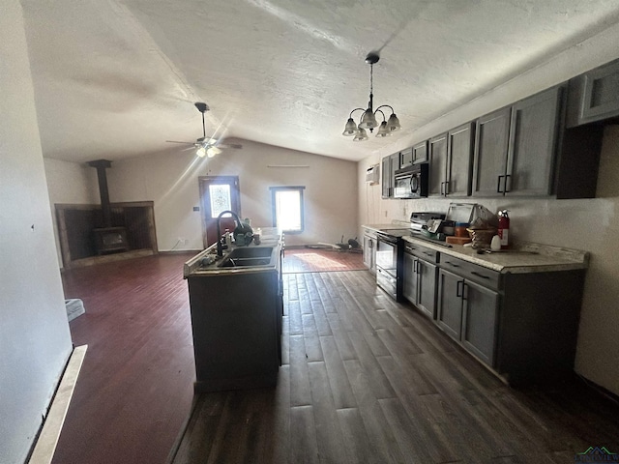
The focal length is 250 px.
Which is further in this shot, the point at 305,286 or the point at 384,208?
the point at 384,208

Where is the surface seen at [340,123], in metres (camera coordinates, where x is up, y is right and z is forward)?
(1.71, 0.49, 3.89)

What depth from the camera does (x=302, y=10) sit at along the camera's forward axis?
5.35 feet

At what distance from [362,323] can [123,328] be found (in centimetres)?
264

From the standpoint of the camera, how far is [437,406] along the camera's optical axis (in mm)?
1618

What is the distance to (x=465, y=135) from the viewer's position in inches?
95.9

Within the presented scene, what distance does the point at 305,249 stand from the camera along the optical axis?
6.80 meters

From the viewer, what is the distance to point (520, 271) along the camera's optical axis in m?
1.70

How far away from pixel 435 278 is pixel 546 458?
140 centimetres

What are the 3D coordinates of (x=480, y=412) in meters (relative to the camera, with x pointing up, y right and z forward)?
(-1.14, 1.08, 1.57)

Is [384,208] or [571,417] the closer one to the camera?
[571,417]

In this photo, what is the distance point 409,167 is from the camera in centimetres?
345

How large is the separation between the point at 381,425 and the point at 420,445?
22cm

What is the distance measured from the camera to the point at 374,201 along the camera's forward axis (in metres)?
5.61

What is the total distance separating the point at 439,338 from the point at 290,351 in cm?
145

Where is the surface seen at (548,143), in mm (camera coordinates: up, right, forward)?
(595, 1608, 1664)

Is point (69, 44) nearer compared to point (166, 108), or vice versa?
point (69, 44)

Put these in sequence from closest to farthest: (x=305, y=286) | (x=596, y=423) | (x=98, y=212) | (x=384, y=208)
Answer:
(x=596, y=423)
(x=305, y=286)
(x=384, y=208)
(x=98, y=212)

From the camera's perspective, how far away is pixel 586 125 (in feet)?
4.99

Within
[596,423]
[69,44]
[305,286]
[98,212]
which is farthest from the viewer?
[98,212]

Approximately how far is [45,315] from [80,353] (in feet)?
1.96

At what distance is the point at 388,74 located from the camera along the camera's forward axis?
2.30 meters

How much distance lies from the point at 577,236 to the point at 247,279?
92.9 inches
